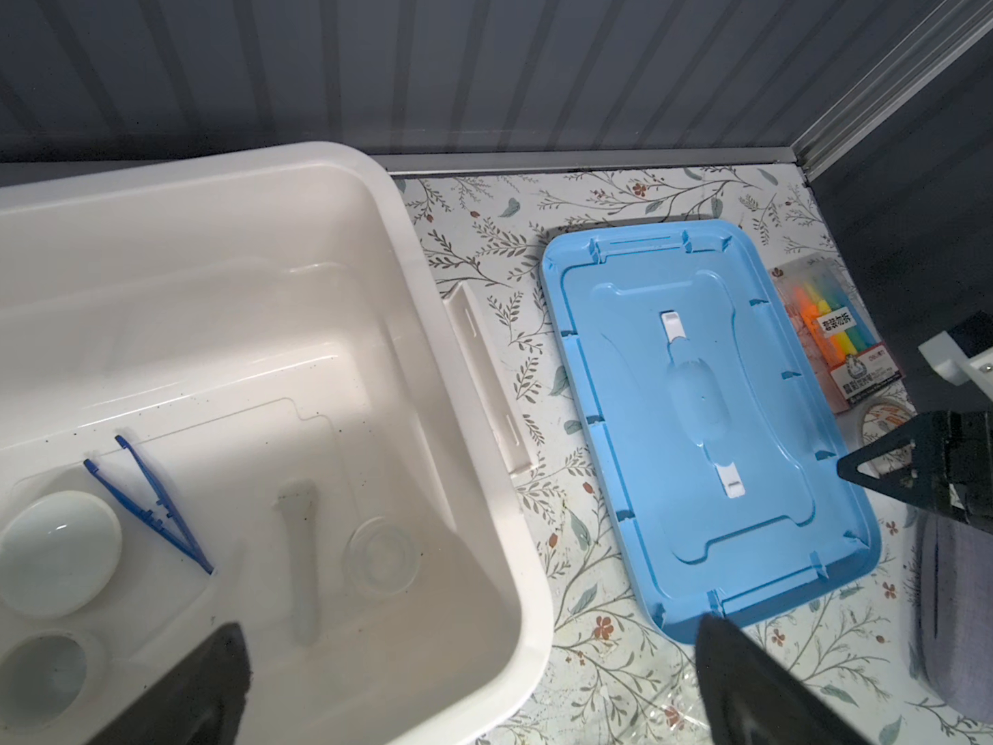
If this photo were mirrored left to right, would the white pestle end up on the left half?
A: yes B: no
B: no
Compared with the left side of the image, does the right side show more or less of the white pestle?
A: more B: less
B: less
